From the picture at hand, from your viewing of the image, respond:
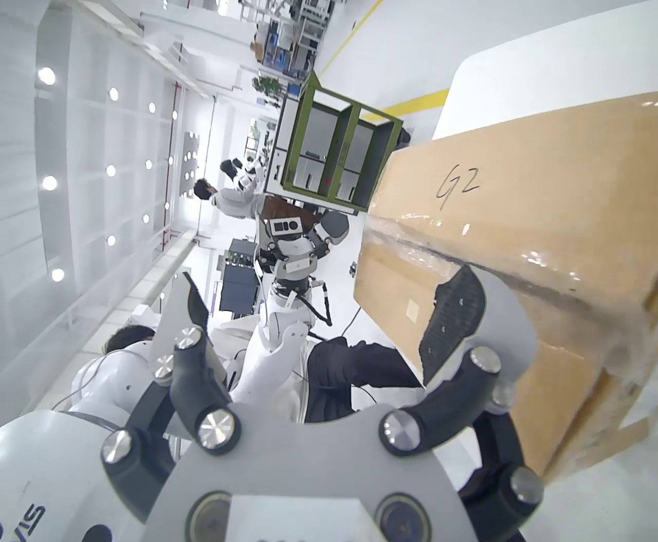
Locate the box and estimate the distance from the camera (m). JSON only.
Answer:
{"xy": [540, 205], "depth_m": 0.153}

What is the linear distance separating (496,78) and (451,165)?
0.291 m

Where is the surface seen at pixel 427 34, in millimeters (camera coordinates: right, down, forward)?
(804, -1657, 1625)

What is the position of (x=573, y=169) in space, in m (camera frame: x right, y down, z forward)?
(0.158, -0.059, 0.135)

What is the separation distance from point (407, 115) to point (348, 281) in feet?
4.681

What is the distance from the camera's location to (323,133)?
1887 millimetres

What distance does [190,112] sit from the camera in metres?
5.947

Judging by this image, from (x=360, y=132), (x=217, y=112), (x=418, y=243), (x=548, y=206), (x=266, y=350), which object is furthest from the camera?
(x=217, y=112)

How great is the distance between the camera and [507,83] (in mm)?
345

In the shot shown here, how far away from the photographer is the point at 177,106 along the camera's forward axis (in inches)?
231.42

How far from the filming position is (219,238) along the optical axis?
6370mm

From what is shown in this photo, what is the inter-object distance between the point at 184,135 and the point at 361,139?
6.017 metres

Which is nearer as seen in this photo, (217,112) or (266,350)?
(266,350)

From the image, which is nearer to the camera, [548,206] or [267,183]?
[548,206]

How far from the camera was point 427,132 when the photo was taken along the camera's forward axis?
148.2cm

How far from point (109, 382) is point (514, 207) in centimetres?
50.9

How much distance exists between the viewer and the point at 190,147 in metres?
6.164

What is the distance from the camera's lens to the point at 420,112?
1588mm
